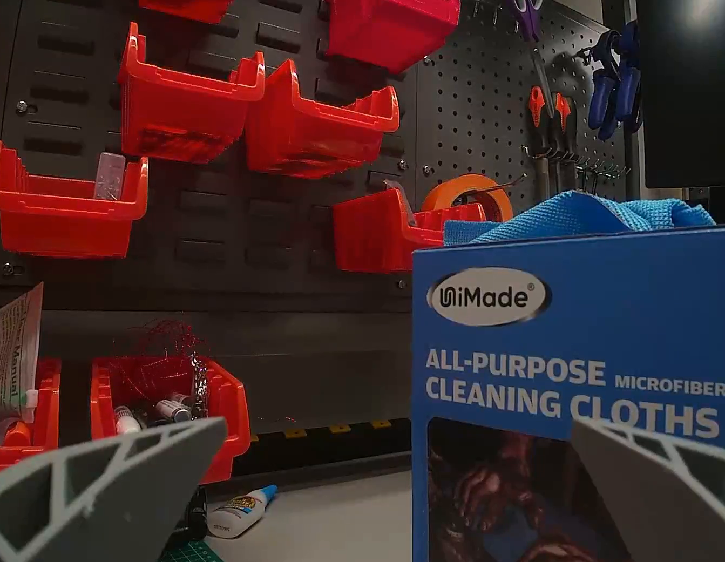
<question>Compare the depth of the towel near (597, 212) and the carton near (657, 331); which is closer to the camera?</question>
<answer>The carton.</answer>
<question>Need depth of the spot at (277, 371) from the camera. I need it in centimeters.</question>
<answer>Approximately 55.3 cm.</answer>
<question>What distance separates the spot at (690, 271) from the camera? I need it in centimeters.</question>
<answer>Approximately 15.3 cm.</answer>
